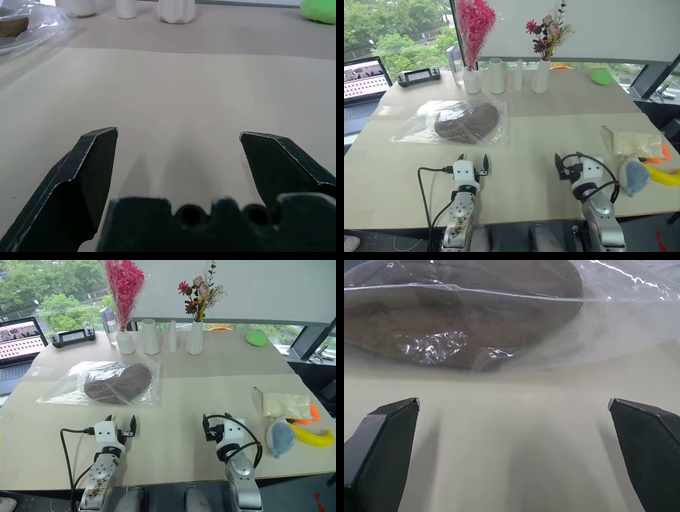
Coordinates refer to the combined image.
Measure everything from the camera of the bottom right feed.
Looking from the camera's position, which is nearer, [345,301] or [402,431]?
[402,431]

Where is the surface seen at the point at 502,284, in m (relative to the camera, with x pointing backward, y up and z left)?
(-0.136, 0.048, 0.005)

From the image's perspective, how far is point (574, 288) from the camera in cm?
14.4

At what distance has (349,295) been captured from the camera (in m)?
0.122

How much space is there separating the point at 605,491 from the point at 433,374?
101mm

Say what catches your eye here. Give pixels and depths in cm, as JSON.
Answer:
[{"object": "cap", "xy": [441, 306], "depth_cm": 13.2}]

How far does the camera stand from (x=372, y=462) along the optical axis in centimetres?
6.2

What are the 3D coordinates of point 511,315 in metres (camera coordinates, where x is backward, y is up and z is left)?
(-0.137, 0.033, 0.000)

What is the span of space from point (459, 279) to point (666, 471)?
0.372ft

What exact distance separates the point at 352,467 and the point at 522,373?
0.107 m

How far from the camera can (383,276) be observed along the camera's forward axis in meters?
0.129

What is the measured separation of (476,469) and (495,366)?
0.062 meters

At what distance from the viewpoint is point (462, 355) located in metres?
0.137

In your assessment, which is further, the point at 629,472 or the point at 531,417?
the point at 531,417

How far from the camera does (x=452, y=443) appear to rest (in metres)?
0.117

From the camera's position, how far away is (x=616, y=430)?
100 millimetres

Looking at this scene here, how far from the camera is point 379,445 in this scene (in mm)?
66

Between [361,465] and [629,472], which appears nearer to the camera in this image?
[361,465]
